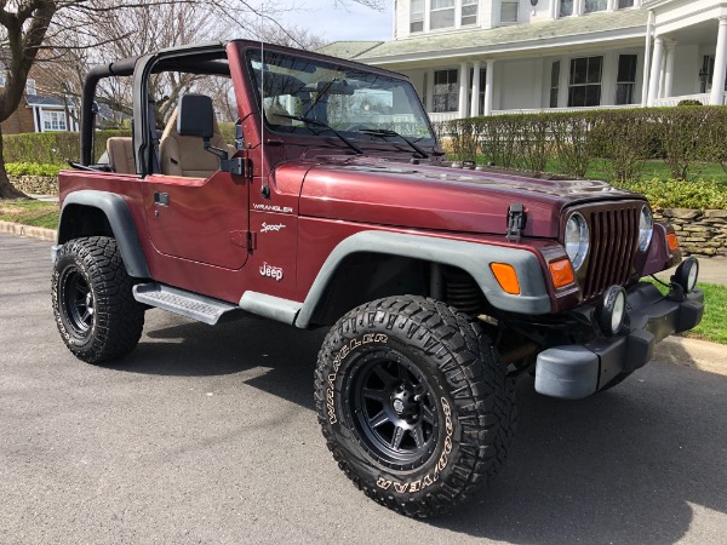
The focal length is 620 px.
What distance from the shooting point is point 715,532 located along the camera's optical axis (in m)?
2.51

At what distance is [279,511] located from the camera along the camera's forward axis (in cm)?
260

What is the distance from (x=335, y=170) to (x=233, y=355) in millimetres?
2122

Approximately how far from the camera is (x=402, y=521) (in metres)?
2.55

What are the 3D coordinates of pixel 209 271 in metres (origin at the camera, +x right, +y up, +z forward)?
(-0.88, 0.00, 3.55)

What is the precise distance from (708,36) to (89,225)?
61.5ft

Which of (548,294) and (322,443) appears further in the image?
(322,443)

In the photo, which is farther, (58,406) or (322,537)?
(58,406)

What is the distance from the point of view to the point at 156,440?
321cm

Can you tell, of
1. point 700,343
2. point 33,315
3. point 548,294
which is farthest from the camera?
point 33,315

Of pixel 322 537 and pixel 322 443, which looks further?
pixel 322 443

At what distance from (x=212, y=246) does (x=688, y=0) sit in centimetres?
1677

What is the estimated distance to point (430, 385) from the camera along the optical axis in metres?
2.47

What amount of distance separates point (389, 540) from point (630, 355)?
48.2 inches

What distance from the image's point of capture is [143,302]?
382cm

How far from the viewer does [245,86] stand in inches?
129

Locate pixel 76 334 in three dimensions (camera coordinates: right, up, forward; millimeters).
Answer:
(-2001, -436, 4344)

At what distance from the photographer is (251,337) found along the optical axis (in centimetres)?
500

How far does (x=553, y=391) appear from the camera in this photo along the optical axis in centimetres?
230

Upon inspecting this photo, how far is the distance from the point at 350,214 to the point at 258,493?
4.25ft

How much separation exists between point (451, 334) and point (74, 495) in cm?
175

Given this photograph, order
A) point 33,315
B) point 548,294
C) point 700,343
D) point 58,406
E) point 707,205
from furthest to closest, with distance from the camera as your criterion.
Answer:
point 707,205 → point 33,315 → point 700,343 → point 58,406 → point 548,294

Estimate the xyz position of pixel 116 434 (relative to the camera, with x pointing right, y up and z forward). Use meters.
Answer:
(-1.30, -0.85, 3.27)
